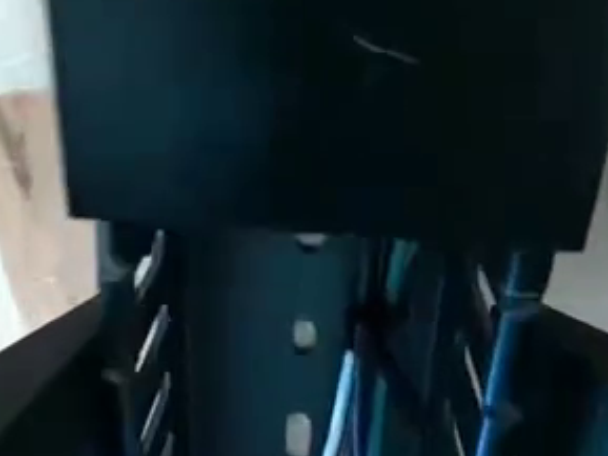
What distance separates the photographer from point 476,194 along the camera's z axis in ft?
0.230

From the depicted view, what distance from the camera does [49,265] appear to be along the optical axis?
127 millimetres

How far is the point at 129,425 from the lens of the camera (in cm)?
8.9

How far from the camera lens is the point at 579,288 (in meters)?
0.122

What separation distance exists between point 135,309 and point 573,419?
5.5cm

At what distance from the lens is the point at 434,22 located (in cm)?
6.3

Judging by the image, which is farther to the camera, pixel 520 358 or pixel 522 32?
pixel 520 358

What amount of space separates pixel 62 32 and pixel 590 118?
5.1 cm

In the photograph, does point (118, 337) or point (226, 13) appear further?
point (118, 337)

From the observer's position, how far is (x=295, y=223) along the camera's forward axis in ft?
0.232

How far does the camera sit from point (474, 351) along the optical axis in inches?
3.54

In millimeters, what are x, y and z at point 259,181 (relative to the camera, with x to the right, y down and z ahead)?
(-5, -5, 69)

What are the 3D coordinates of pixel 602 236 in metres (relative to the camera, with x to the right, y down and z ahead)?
(0.049, 0.001, 0.117)

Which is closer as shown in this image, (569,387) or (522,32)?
(522,32)

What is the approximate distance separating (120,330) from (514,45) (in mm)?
55

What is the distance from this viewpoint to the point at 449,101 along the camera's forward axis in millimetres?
66

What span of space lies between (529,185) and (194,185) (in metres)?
0.033
